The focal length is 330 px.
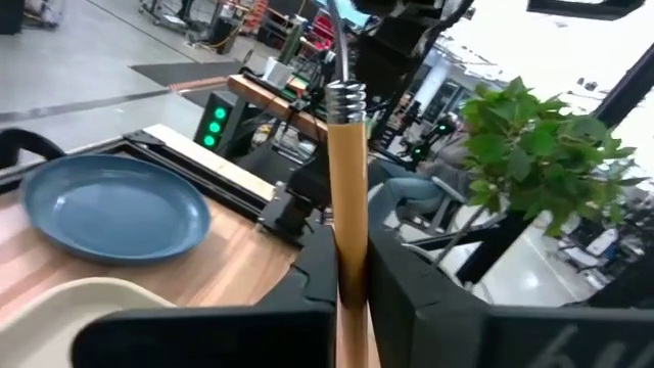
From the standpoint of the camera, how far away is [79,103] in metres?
2.478

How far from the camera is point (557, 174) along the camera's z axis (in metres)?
0.408

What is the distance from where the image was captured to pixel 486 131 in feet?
1.462

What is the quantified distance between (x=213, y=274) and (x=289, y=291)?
49.9 centimetres

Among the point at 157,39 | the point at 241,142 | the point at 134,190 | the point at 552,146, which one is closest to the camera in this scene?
the point at 552,146

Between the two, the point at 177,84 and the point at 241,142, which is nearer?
the point at 241,142

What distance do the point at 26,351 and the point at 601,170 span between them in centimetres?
66.3

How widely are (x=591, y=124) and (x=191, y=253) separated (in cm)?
58.9

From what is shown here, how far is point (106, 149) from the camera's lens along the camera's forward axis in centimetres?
62.8

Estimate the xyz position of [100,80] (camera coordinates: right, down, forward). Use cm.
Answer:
(-207.4, -97.1, 297.1)

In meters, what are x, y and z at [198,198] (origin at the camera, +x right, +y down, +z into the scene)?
(-0.239, 0.021, 0.606)

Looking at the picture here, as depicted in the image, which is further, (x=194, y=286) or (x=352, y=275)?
(x=194, y=286)

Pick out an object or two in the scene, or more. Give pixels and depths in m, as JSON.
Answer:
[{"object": "coiled metal collar", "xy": [345, 102], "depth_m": 0.083}, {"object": "blue plate", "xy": [112, 209], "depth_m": 0.524}]

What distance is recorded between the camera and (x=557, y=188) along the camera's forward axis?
416 millimetres

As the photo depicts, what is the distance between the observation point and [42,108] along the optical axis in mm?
2200

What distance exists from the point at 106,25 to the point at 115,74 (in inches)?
66.00

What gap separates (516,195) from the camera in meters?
0.433

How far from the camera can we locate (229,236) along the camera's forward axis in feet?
2.011
